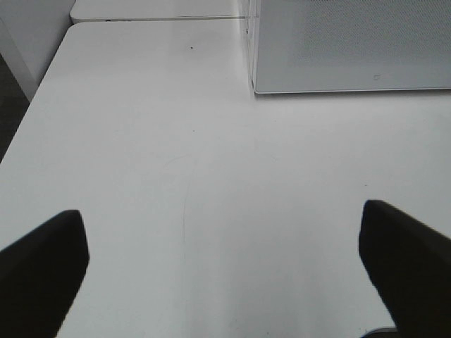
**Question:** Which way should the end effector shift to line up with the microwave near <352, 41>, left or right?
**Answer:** Looks like right.

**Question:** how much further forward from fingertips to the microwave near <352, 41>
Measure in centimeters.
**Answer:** That'd be 38.1 centimeters.

